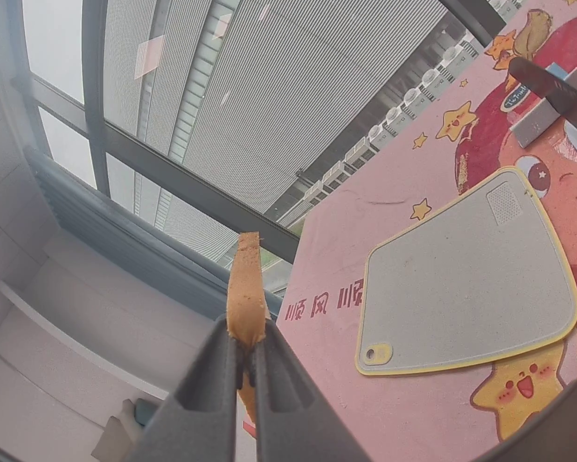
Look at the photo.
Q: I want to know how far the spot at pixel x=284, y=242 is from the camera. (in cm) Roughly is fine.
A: 160 centimeters
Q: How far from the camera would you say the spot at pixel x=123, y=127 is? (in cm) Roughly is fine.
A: 119 centimeters
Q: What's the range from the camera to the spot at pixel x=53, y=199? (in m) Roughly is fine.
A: 1.66 meters
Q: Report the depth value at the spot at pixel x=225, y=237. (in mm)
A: 1871 millimeters
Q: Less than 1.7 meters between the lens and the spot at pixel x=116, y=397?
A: no
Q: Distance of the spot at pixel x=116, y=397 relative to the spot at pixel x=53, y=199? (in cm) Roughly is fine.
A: 278 centimeters
